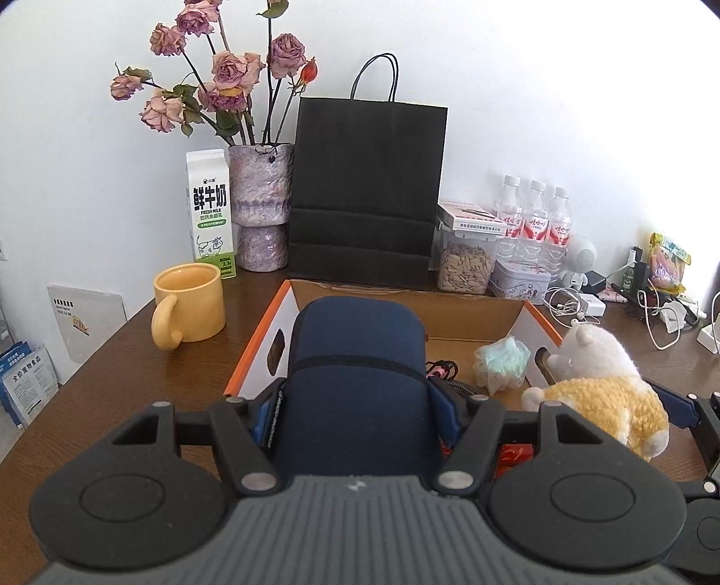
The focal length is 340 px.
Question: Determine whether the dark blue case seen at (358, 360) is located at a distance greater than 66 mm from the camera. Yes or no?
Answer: Yes

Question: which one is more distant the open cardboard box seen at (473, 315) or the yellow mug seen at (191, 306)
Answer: open cardboard box

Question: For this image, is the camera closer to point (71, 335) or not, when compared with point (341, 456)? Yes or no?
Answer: No

